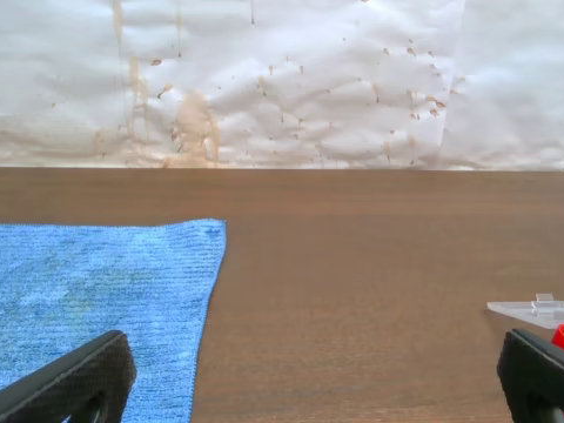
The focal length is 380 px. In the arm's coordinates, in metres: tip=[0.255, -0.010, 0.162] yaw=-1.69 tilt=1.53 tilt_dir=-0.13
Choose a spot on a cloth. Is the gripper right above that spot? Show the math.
Cloth: pixel (47, 283)
Spot straight below the gripper: below the image
Offset right in the image ≈ -0.250 m
Offset up in the image ≈ 0.198 m
Image right, in the arm's axes = (cos(yaw), sin(yaw)) = (cos(-1.69), sin(-1.69)) = (-0.119, -0.993)
Image up, in the arm's axes = (-sin(yaw), cos(yaw)) = (0.993, -0.119)
Move = offset right × image right + offset up × image up = -0.250 × (-0.119, -0.993) + 0.198 × (0.993, -0.119) = (0.226, 0.225) m
Target = tip + move = (0.255, -0.010) + (0.226, 0.225) = (0.481, 0.215) m
Length of the move = √(0.226² + 0.225²) = 0.319 m
Lined up (within 0.02 m)? 0.319 ≥ 0.02, so no
